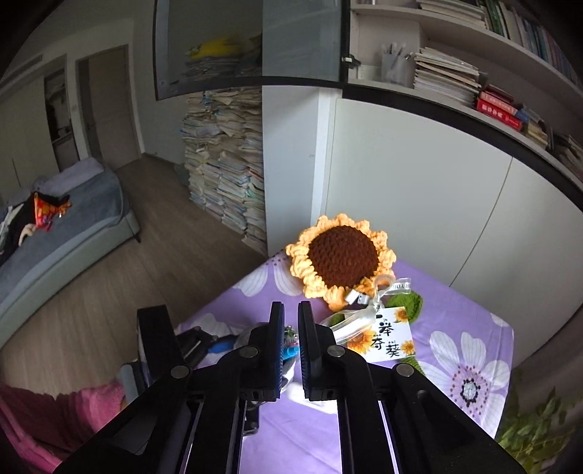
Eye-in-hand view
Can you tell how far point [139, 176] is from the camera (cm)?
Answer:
223.7 centimetres
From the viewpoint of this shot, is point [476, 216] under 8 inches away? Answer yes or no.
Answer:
no
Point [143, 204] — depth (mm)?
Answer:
1692 millimetres
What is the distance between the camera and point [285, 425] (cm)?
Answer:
23.5 centimetres
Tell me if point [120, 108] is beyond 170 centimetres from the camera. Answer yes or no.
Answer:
yes
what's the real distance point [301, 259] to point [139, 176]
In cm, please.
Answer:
279.0 centimetres
